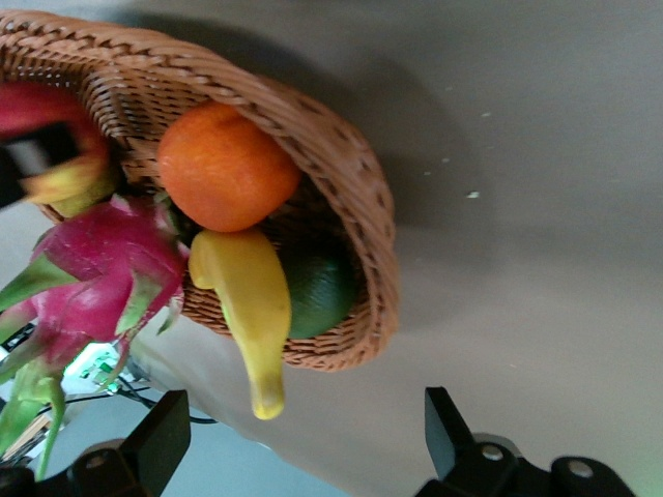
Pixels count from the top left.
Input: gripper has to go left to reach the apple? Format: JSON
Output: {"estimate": true}
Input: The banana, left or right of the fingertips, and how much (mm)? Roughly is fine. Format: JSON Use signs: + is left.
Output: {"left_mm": 42}
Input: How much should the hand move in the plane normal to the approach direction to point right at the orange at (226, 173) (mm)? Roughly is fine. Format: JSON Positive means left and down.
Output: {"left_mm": 40, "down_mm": -93}
